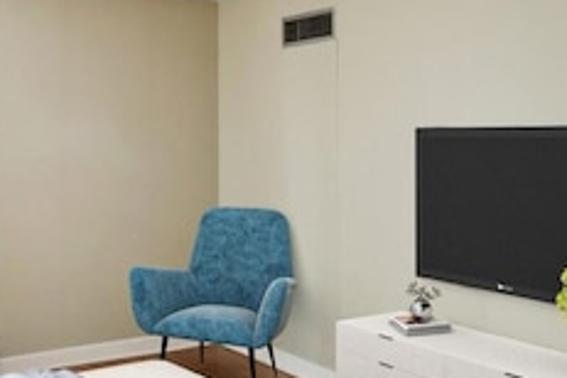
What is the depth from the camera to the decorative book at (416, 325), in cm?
373.2
